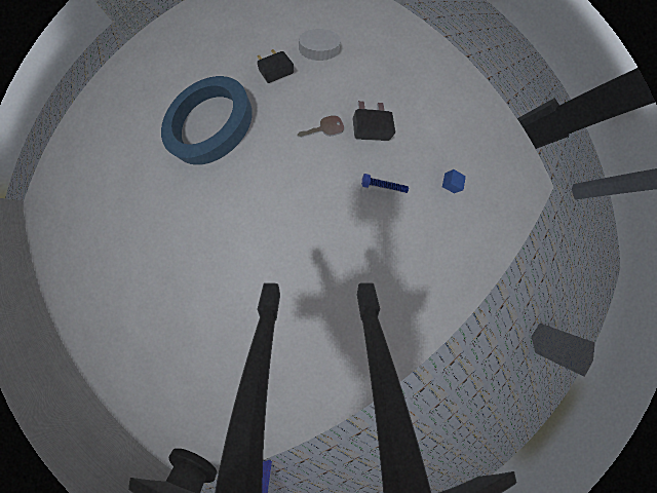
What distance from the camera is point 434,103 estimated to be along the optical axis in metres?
0.225

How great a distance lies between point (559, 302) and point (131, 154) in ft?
9.702

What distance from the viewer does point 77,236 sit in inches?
7.30

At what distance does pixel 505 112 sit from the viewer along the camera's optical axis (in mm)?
236

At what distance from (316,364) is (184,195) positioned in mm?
234

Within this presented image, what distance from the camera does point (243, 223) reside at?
0.210m

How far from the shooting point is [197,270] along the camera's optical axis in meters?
0.207

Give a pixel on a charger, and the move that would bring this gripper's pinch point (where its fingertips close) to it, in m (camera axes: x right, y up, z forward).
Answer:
(373, 123), offset (0.050, 0.145, 0.079)

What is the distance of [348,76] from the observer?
0.215 metres

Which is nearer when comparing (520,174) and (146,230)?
(146,230)

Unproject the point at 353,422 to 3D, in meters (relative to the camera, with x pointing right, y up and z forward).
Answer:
(0.171, -1.194, 1.174)

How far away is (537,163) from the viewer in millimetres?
243

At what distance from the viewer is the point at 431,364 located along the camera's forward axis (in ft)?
3.955

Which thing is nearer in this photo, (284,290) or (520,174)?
(284,290)

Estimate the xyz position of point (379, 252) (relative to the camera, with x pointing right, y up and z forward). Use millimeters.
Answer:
(52, -6, 222)

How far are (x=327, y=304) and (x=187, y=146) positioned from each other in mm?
219

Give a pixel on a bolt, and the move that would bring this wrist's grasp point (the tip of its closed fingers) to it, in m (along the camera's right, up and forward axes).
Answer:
(383, 184), offset (0.060, 0.085, 0.095)

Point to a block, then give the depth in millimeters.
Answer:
[454,181], 208 millimeters

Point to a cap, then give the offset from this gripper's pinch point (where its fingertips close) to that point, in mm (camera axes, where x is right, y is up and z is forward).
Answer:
[319,44], offset (-5, 269, 77)

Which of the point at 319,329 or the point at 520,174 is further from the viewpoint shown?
the point at 520,174

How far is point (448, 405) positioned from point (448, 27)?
3387 millimetres

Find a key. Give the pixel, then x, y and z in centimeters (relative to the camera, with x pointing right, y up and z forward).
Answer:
(326, 127), at (-0.2, 12.5, 21.1)
